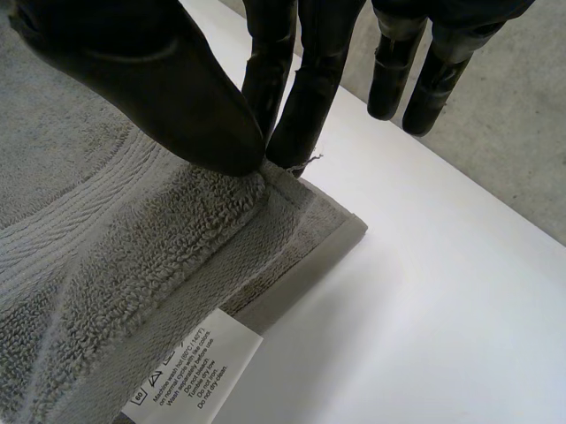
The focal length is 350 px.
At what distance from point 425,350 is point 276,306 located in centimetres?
15.6

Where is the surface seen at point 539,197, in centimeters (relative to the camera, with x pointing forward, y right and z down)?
(55.5, 41.7, -1.9)

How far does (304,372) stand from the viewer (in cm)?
30.2

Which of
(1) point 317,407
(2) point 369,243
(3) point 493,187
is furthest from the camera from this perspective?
(3) point 493,187

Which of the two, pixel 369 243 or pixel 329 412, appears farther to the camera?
pixel 369 243

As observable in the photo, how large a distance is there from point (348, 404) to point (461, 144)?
0.491 metres

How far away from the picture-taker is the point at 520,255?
48.8cm

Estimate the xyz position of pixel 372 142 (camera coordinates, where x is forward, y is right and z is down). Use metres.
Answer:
(0.574, 0.153, -0.110)

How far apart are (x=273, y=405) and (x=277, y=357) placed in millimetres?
39

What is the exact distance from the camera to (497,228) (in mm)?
519

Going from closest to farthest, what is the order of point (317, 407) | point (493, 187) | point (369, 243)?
point (317, 407) → point (369, 243) → point (493, 187)

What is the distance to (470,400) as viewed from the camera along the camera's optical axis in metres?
0.322

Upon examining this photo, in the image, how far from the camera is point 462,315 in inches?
15.02

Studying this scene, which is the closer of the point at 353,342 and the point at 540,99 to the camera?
the point at 353,342

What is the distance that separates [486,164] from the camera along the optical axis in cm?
58.9

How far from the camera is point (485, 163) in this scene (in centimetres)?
58.9

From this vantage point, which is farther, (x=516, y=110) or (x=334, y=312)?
(x=516, y=110)

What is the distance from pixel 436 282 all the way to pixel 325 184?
17.9 centimetres

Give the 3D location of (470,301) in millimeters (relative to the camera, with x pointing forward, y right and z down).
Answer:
(398, 220, 107)

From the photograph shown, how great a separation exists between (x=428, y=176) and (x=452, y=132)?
0.376ft

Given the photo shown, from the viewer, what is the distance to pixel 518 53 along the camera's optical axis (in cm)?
52.4

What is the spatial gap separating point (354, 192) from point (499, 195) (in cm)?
30.1

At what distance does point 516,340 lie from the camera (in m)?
0.377
